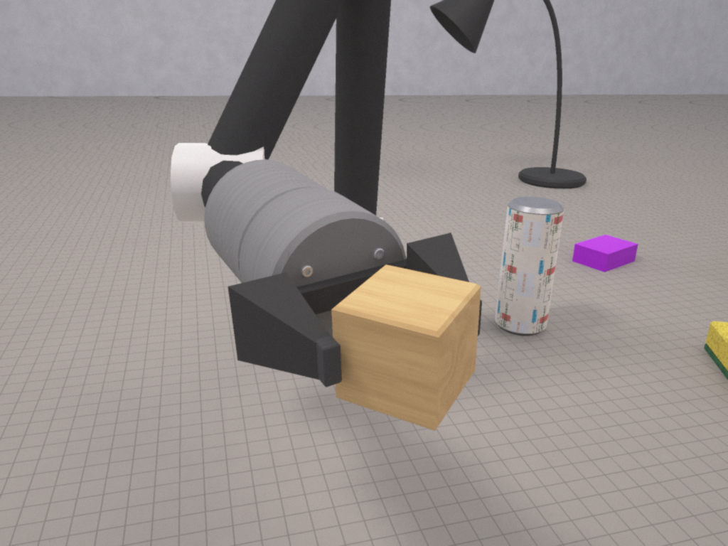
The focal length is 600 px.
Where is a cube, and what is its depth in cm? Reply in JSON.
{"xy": [407, 343], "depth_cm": 19.4}
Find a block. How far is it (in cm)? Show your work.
Pixel: (604, 252)
Edge pixels: (574, 244), (633, 261)
Apparent size = √((633 − 574)² + (261 − 244)²) = 61 px
Real size ≈ 8.6 cm
Distance = focal length × real size / apparent size = 600 × 8.6 / 61 = 84.6 cm
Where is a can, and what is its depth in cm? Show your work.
Pixel: (528, 264)
Edge pixels: (519, 335), (537, 197)
Apparent size = √((537 − 519)² + (335 − 197)²) = 139 px
Real size ≈ 13.9 cm
Distance = focal length × real size / apparent size = 600 × 13.9 / 139 = 60.0 cm
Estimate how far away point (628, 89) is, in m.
3.384
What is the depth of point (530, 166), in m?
1.430
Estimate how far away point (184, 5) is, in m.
2.646
